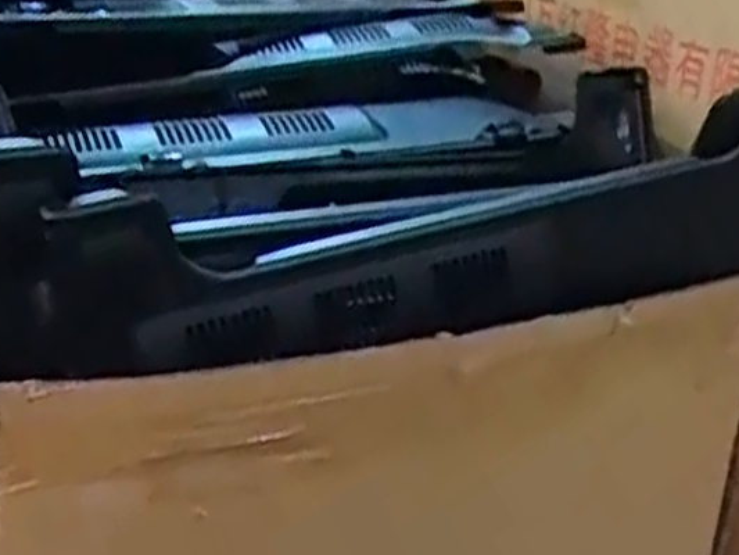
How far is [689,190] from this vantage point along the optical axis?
657 millimetres

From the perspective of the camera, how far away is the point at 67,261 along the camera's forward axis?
52.8 centimetres

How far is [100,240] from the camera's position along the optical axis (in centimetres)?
52.4

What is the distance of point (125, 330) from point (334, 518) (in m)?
0.17

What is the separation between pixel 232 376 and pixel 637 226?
0.839 feet

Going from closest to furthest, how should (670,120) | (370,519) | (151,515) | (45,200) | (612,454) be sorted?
1. (45,200)
2. (151,515)
3. (370,519)
4. (612,454)
5. (670,120)

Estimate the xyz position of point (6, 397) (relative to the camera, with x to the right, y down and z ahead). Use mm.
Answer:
(-175, 58, 534)

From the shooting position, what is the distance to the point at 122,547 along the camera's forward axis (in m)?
0.59

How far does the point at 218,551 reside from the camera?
1.974 ft

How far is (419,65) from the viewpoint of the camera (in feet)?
2.84

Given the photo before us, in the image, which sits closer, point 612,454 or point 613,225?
point 613,225

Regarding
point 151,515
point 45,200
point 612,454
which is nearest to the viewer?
point 45,200

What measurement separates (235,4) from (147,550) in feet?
1.54

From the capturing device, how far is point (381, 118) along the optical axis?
0.76m

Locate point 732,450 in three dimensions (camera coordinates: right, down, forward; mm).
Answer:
(258, 123, 782)

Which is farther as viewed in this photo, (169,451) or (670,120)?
(670,120)

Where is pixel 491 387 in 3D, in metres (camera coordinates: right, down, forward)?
(0.070, 0.063, 0.634)

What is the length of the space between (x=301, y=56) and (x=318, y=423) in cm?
33.1

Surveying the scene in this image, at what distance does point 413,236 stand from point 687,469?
0.29 metres

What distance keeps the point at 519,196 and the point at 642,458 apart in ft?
0.71

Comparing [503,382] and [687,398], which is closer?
[503,382]

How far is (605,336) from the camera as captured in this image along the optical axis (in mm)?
665

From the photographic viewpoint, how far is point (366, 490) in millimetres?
626
